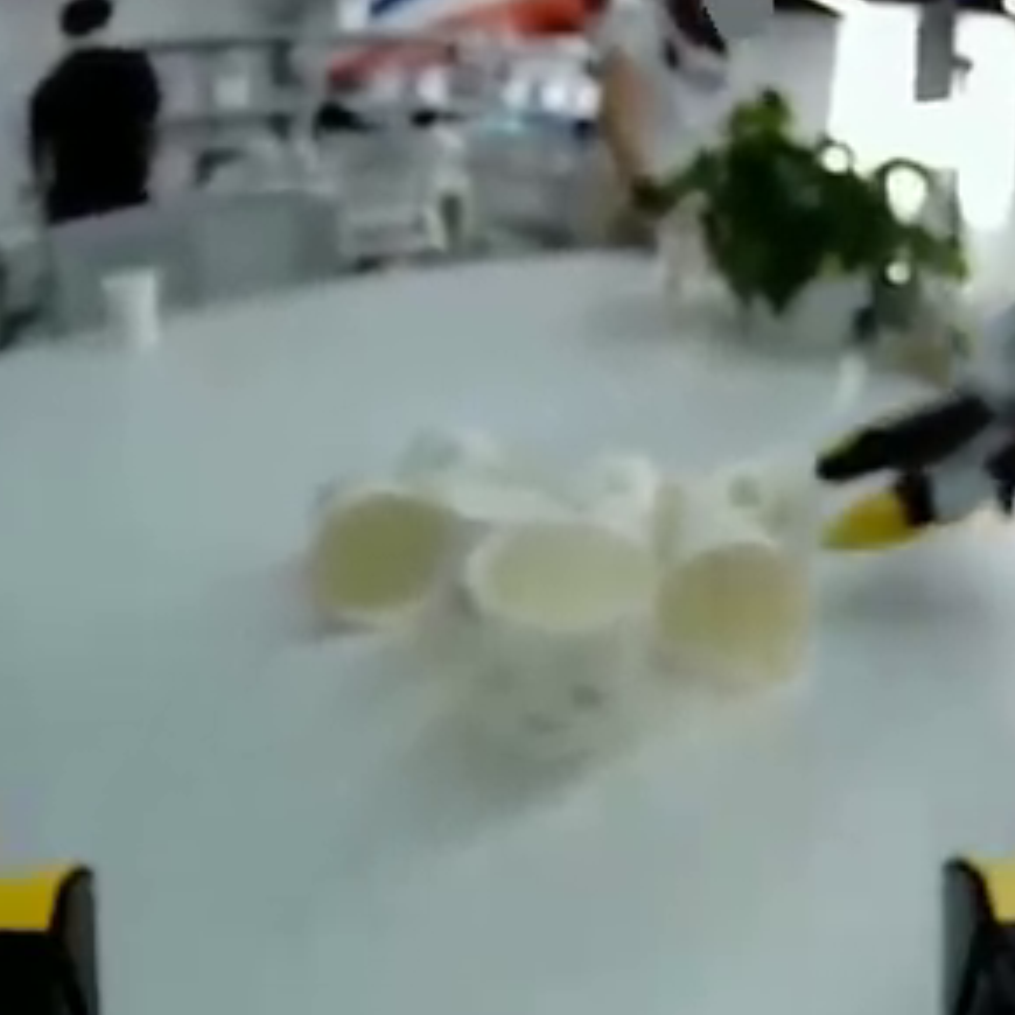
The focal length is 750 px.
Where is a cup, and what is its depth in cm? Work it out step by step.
Position in the image: (558, 589)
Edge pixels: (560, 523), (560, 761)
Size in the image = 761 - 523 = 238 px
Actual size ≈ 10.2 cm
Depth = focal length · actual size / size in the image = 750 · 10.2 / 238 = 32.1 cm
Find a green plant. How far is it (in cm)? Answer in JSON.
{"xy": [792, 218], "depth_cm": 74.0}
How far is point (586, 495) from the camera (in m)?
0.41
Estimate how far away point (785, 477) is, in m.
0.42
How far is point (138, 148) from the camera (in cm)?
199.4
